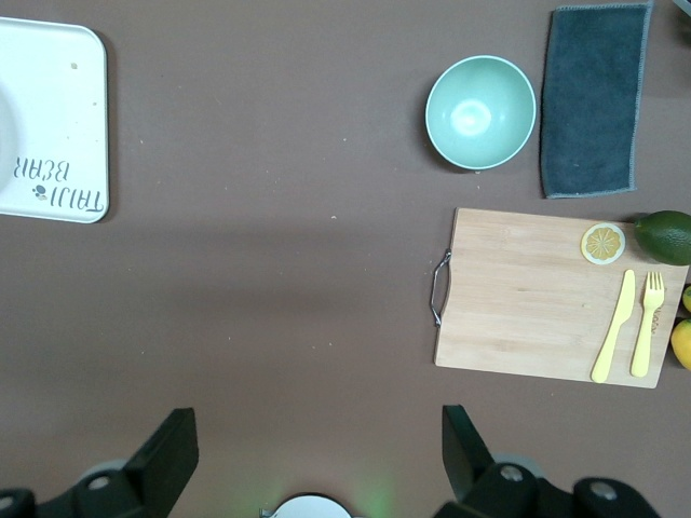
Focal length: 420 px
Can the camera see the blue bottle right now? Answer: no
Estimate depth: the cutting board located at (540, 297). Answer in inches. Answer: It's 23.5 in away.
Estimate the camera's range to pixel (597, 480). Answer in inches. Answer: About 3.9 in from the camera.
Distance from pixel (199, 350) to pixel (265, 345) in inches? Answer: That's roughly 4.2 in.
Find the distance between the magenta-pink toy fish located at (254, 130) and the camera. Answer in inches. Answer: I can't tell, because I don't see any magenta-pink toy fish.
